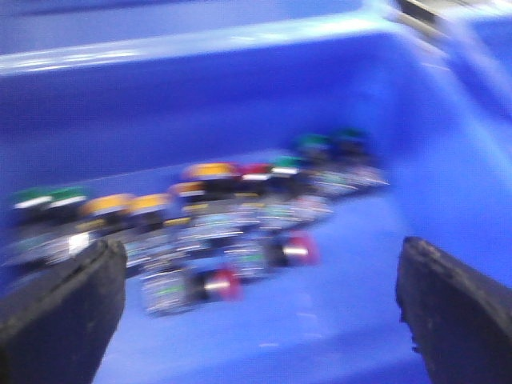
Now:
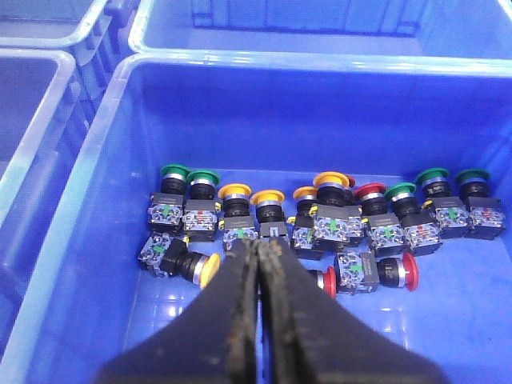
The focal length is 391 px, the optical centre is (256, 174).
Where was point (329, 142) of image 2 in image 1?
[201, 130]
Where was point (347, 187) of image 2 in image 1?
[230, 173]
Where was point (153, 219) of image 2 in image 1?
[11, 260]
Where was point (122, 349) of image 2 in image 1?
out of view
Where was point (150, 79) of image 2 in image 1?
out of view
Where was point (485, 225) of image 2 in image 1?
[365, 184]
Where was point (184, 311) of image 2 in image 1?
on the gripper
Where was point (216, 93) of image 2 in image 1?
[50, 101]
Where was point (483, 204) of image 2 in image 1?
[362, 163]
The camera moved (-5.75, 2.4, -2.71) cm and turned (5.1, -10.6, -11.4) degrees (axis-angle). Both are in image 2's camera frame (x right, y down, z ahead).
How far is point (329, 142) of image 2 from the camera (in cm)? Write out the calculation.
In image 1: (201, 130)
Lens distortion: small
With the camera's turn undone = (201, 130) rotated by (-5.1, 10.6, 11.4) degrees = (280, 162)
Disparity in x = 280 - 329 = -49 px
Pixels from centre = 280 - 256 = 24 px
Depth = (focal length * move right - pixels from centre * move ahead) / disparity = (391 * (-5.75) - 24 * (-2.71)) / (-49) = (-2248.25 - (-65.04)) / (-49) = -2183.21 / (-49) = 44.6 cm
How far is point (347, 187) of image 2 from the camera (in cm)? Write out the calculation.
In image 1: (230, 173)
Lens distortion: small
With the camera's turn undone = (230, 173) rotated by (-5.1, 10.6, 11.4) degrees = (299, 210)
Disparity in x = 299 - 347 = -48 px
Pixels from centre = 299 - 256 = 43 px
Depth = (focal length * move right - pixels from centre * move ahead) / disparity = (391 * (-5.75) - 43 * (-2.71)) / (-48) = (-2248.25 - (-116.53)) / (-48) = -2131.72 / (-48) = 44.4 cm
